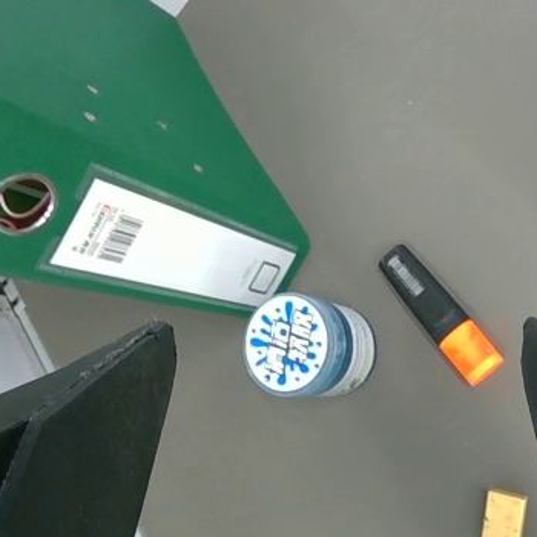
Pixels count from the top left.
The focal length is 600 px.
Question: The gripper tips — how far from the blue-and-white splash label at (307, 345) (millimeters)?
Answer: 219 mm, roughly.

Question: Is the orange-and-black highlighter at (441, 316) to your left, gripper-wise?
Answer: no

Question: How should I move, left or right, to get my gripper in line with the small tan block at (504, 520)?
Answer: Looks like right.

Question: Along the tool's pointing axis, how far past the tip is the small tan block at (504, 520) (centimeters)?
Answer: I'd say 2.8 cm.

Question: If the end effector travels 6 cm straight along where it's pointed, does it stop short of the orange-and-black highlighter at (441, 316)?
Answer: yes

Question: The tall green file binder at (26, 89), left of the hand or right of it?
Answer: Should be left.

